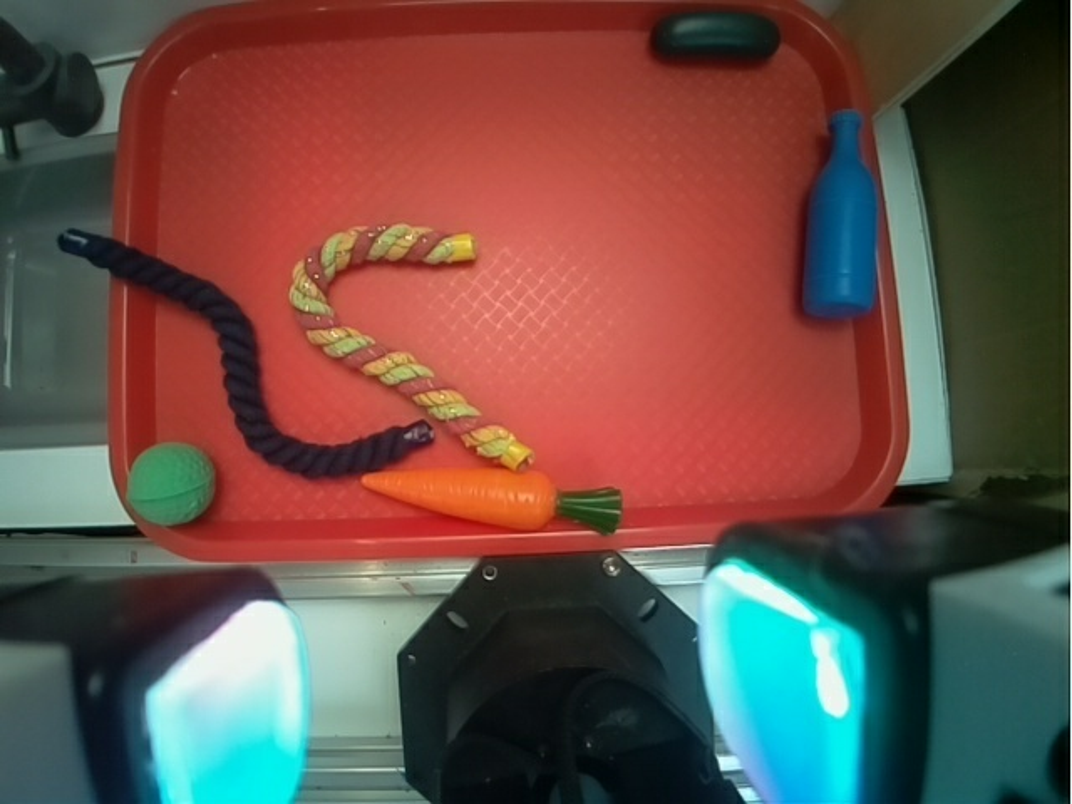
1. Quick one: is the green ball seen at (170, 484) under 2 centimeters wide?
no
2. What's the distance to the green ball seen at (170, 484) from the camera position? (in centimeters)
about 26.7 centimeters
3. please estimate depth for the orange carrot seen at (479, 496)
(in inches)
about 10.8 inches
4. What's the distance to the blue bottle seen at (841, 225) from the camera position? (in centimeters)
about 28.1 centimeters
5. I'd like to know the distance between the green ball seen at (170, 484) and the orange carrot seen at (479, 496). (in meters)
about 0.154 meters
